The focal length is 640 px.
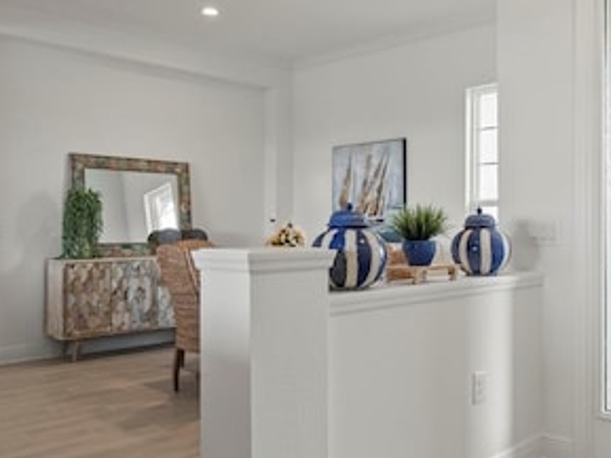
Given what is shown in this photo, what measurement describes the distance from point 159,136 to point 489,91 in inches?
130

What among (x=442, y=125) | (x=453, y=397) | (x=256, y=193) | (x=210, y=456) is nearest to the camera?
(x=210, y=456)

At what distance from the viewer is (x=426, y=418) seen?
2394mm

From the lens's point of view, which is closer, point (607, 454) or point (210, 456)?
point (210, 456)

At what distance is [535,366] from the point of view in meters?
2.91

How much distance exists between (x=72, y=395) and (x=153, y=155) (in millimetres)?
2772

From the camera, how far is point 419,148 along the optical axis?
6.07 metres

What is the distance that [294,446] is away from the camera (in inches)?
77.5

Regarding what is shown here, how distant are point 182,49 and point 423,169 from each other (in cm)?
268

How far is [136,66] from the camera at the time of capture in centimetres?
667

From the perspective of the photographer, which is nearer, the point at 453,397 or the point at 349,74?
the point at 453,397

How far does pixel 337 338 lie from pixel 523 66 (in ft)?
5.70

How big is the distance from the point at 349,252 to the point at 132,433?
216cm

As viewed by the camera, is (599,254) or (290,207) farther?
(290,207)

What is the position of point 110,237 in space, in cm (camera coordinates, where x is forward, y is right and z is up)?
(644, -172, -8)

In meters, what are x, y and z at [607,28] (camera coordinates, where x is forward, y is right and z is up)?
(2.71, 1.37, 0.91)

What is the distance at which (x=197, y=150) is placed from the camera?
709cm

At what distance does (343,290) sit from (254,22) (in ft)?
14.3

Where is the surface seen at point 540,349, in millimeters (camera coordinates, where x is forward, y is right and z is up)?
(2932, 1127, -579)

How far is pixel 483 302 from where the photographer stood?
264 cm

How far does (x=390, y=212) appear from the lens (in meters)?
6.28

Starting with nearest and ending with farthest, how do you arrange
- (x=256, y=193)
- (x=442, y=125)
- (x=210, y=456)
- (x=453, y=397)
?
1. (x=210, y=456)
2. (x=453, y=397)
3. (x=442, y=125)
4. (x=256, y=193)

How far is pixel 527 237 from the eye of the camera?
300cm
